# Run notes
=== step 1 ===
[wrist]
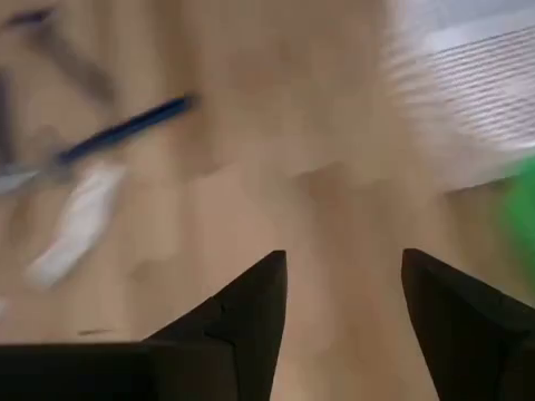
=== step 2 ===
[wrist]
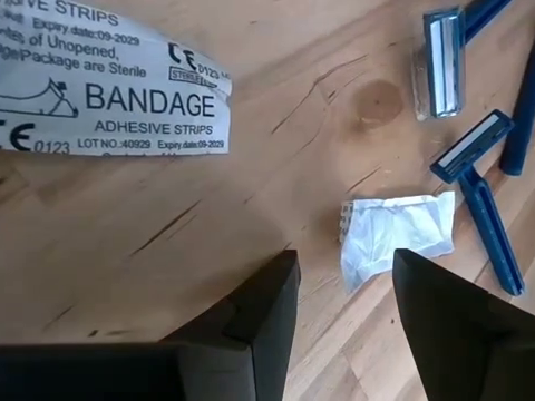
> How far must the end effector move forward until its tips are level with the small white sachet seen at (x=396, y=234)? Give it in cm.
~1.2 cm
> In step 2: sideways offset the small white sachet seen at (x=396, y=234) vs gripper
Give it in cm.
Right: 1.6 cm
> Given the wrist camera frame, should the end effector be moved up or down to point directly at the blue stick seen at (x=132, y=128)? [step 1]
Up
